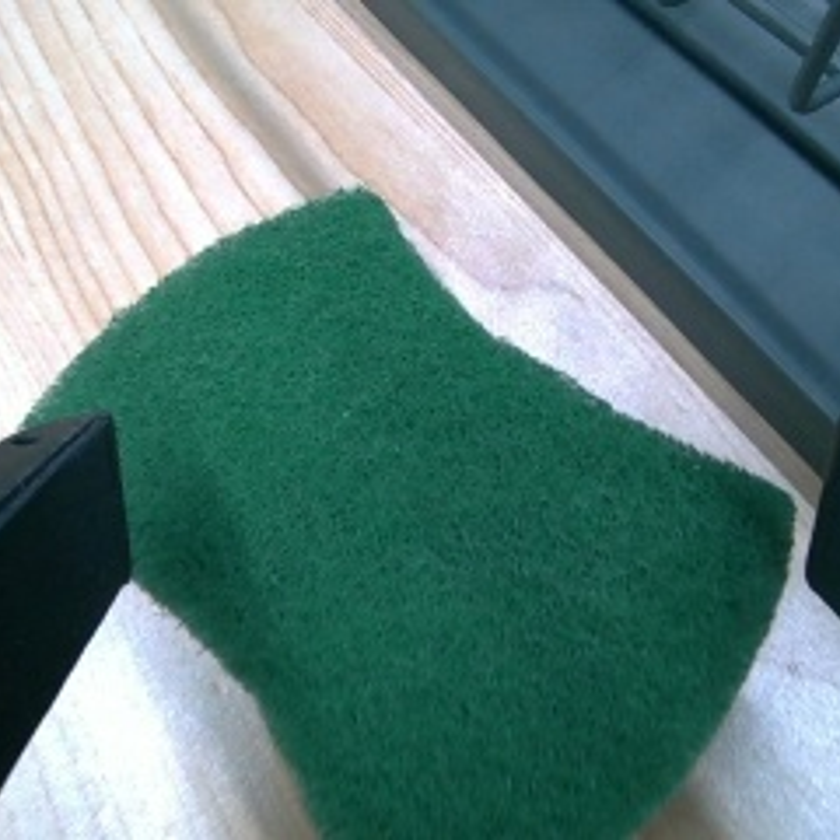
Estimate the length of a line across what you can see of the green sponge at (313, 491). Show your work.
Actual size ≈ 11.4 cm
Opposite edges: (99, 336), (691, 765)
Size in the image = √((691 - 99)² + (765 - 336)²) = 731 px
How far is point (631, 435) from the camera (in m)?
0.11
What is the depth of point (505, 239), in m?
0.15
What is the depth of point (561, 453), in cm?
11.1
